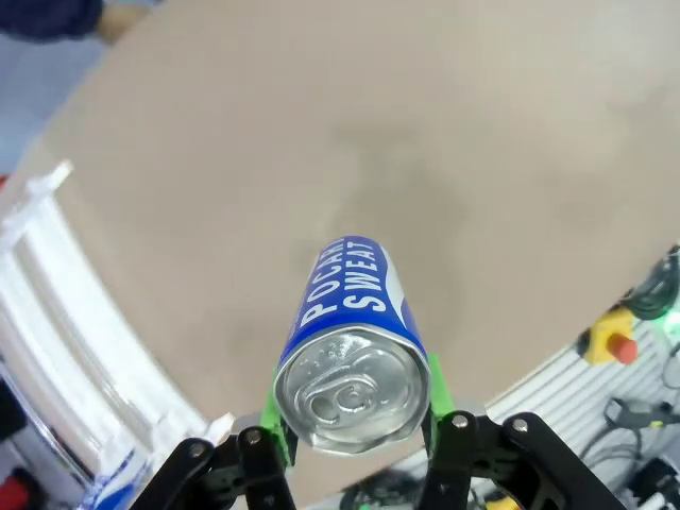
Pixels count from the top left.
Q1. Find the distance between the spot at pixel (283,333) and the camera. Report lengths in inches. Leave out the unit.
A1. 15.7

Q2. Find the distance between the spot at pixel (300,349) and the camera. Report lengths in inches. Leave out the unit.
A2. 4.5

Q3. Find the distance between the spot at pixel (537,471) and the camera. Report lengths in inches. Leave out the unit.
A3. 3.4

Q4. Find the distance between the spot at pixel (344,295) and the camera. Report lengths in inches. Leave out the unit.
A4. 5.3

Q5. Find the distance between the spot at pixel (168,311) and the camera. Report lengths in inches. Leave out the unit.
A5. 15.6

